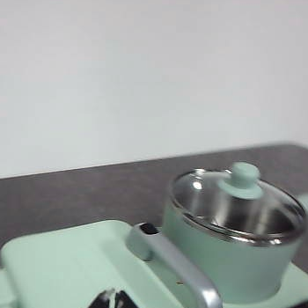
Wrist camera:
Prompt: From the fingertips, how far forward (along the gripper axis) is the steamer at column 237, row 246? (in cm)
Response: The steamer at column 237, row 246: 25.8 cm.

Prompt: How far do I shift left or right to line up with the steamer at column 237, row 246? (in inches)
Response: For the steamer at column 237, row 246: 4.9 in to the right.

